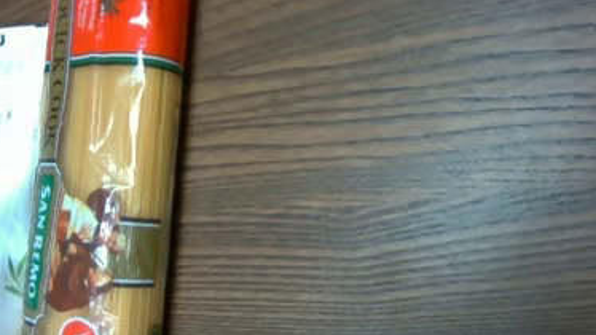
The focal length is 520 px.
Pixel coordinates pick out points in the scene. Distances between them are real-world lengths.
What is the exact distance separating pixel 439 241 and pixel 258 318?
0.301 feet

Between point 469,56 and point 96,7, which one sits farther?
point 96,7

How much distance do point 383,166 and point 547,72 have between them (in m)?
0.076

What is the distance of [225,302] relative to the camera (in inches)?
9.86

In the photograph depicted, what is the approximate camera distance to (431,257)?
0.217 meters

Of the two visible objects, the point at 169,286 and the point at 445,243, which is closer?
the point at 445,243

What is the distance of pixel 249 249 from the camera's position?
0.816 ft

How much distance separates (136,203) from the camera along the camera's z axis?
243 mm

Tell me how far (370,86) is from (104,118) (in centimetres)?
12.6

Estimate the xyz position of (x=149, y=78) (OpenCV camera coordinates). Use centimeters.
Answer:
(-7.1, -4.2, 24.8)

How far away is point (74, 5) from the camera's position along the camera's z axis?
0.263 metres

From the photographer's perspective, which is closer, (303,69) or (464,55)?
(464,55)

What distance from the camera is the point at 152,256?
0.246 m

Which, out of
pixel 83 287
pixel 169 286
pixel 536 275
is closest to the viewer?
pixel 536 275

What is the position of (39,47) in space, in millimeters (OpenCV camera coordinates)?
(-146, -68, 295)

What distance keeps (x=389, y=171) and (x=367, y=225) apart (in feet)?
0.085

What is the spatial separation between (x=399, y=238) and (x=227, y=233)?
85mm

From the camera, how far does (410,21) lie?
0.231m

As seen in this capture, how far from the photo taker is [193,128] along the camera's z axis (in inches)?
10.53

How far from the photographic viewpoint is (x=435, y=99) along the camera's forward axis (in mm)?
223

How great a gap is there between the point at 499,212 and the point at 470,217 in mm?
11

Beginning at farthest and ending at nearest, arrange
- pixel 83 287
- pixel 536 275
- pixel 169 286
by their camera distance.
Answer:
pixel 169 286
pixel 83 287
pixel 536 275

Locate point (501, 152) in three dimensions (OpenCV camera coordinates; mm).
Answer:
(83, -6, 211)
